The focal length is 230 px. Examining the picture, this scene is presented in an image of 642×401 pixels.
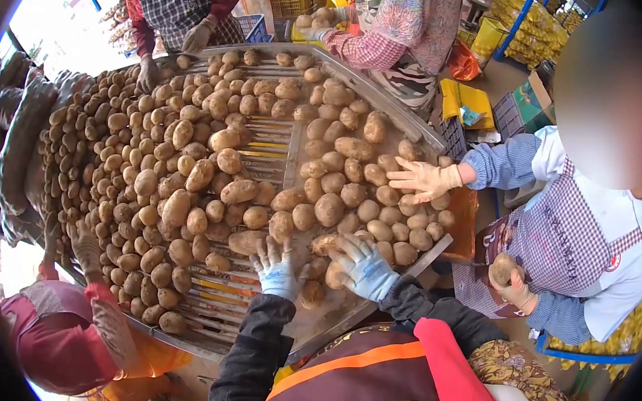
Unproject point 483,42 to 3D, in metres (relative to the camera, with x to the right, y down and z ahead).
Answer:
(1.338, -1.272, 1.204)

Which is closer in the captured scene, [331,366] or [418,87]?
[331,366]

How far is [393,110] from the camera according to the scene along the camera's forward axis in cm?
61.5

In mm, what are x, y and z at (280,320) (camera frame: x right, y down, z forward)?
(-75, 223, 382)

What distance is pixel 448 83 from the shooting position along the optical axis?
1.23m

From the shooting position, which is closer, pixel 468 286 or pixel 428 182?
pixel 428 182

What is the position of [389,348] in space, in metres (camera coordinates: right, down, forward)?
(0.090, 0.201, 0.257)

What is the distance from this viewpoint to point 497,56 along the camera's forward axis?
160.1 centimetres

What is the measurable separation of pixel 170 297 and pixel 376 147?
694 millimetres

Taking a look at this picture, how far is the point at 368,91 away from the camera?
637 mm

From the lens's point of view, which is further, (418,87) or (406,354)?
(418,87)

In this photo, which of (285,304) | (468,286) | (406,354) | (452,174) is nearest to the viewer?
(406,354)

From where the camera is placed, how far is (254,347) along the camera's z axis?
32.9cm

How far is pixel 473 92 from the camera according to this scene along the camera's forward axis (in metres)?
1.16

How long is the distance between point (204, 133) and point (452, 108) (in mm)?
1360

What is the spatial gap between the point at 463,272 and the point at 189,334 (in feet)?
3.22

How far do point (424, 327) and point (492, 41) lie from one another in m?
2.12

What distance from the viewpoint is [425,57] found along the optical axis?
17.31 inches

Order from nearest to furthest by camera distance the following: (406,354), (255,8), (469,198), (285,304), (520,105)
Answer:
(406,354) → (285,304) → (469,198) → (520,105) → (255,8)

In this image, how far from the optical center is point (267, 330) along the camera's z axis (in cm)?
36.2

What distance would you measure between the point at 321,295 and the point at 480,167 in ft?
1.58

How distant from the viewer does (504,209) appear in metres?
1.13

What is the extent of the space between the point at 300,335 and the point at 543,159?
2.299 feet
